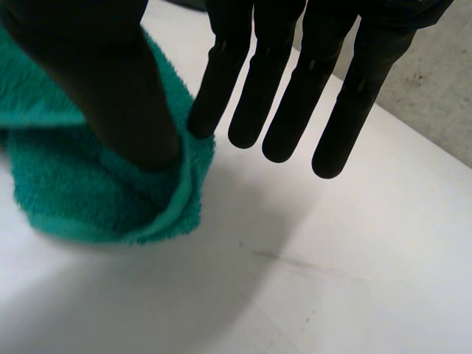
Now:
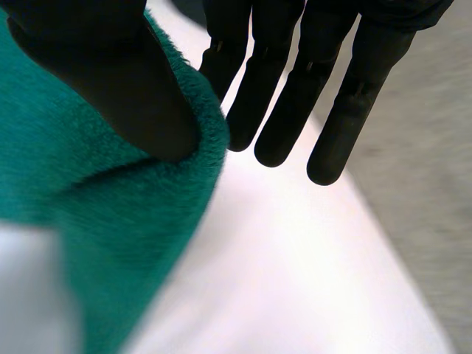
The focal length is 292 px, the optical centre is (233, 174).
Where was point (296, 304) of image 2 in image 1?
[451, 258]
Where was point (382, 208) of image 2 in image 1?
[454, 137]
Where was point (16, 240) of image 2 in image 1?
[22, 255]
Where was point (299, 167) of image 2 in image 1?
hidden
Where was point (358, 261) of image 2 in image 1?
[470, 196]
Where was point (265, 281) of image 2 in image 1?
[400, 236]
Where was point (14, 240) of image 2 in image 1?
[18, 258]
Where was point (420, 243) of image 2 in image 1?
out of view
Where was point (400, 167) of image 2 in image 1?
[459, 80]
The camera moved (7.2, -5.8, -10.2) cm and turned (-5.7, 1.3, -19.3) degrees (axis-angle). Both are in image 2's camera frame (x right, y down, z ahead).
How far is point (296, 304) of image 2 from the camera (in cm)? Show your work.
Match in image 1: (451, 258)
Lens distortion: small
Corrected for the turn = (451, 258) rotated by (5.7, -1.3, 19.3) degrees = (401, 289)
Disparity in x = 401 - 296 = 105 px
Pixels from centre = 401 - 233 = 168 px
Depth = (focal length * move right - pixels from centre * move ahead) / disparity = (292 * 7.2 - 168 * (-10.2)) / 105 = (2102.4 - (-1713.6)) / 105 = 3816 / 105 = 36.3 cm
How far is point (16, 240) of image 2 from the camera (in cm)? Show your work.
Match in image 1: (22, 255)
Lens distortion: small
Corrected for the turn = (22, 255) rotated by (5.7, -1.3, 19.3) degrees = (4, 151)
Disparity in y = 151 - 240 = -89 px
Pixels from centre = 151 - 174 = -23 px
Depth = (focal length * move down - pixels from centre * move ahead) / disparity = (292 * (-5.8) - (-23) * (-10.2)) / (-89) = (-1693.6 - 234.6) / (-89) = -1928.2 / (-89) = 21.7 cm
